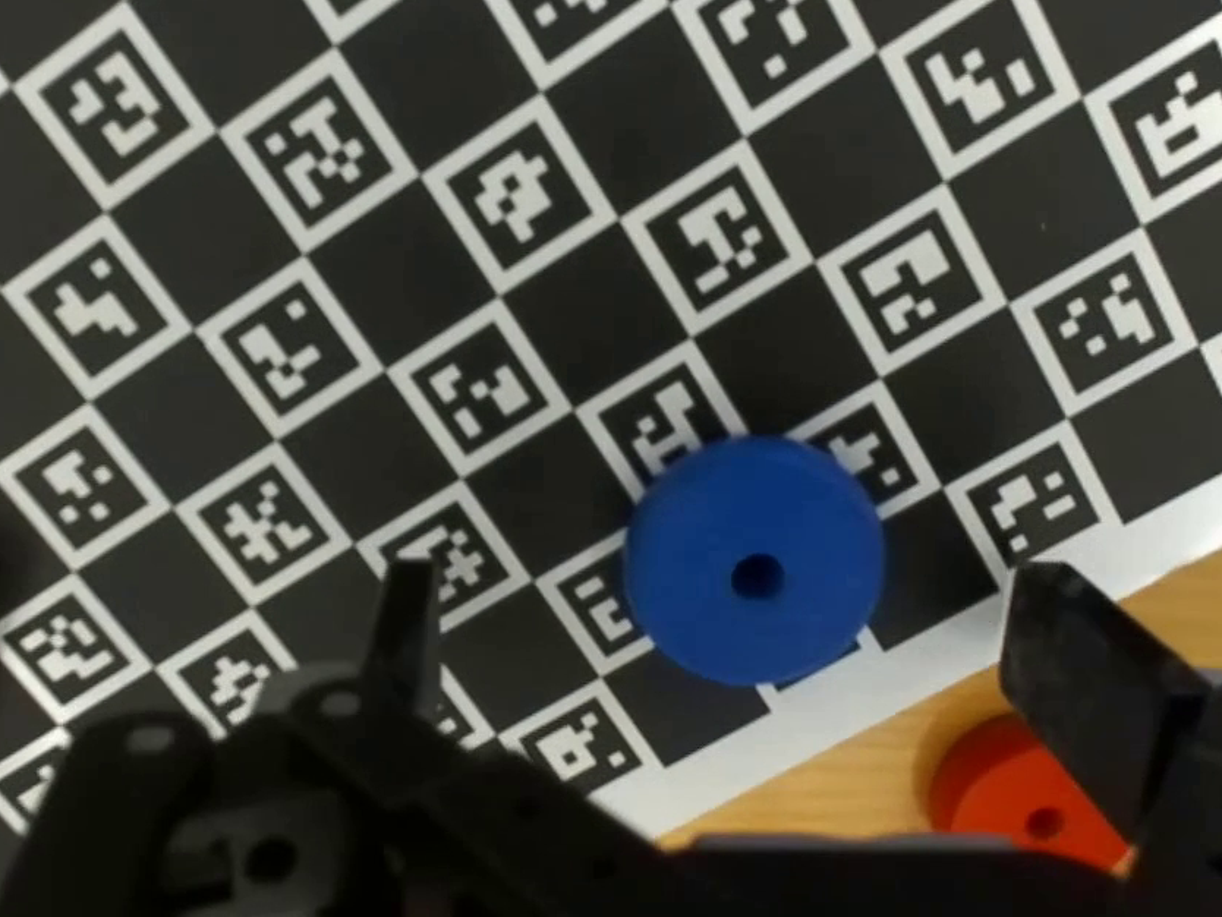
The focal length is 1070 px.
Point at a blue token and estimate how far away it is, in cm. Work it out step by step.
Pixel: (755, 495)
Endpoints: (621, 561), (885, 561)
Apparent size = 885 - 621 = 264 px
Actual size ≈ 3.8 cm
Distance from the camera = focal length * actual size / apparent size = 1070 * 3.8 / 264 = 15.4 cm
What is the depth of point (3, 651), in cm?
17.3
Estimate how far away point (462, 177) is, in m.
0.148
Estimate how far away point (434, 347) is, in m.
0.156
